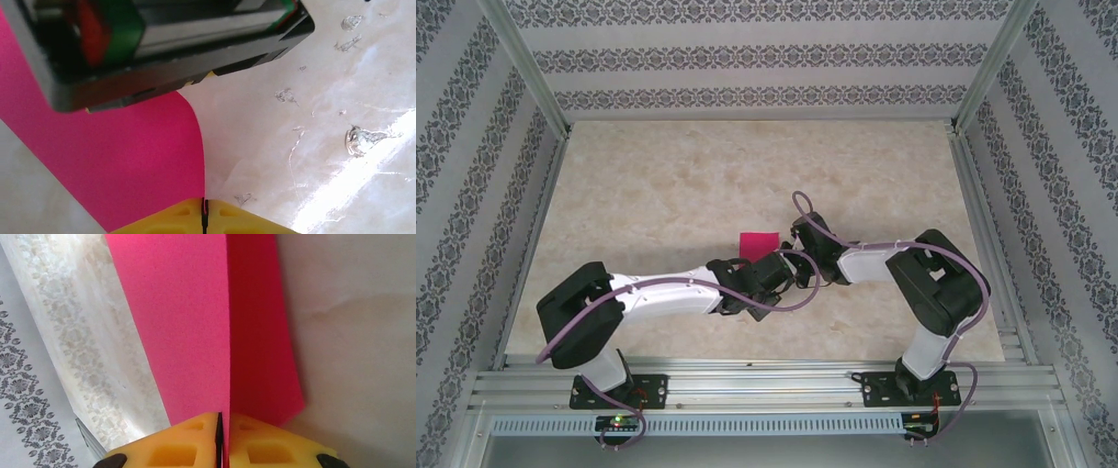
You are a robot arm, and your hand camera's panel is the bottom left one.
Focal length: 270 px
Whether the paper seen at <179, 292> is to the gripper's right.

no

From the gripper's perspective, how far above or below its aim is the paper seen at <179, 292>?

up 3.8 centimeters

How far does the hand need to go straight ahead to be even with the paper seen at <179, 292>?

approximately 2.8 centimeters

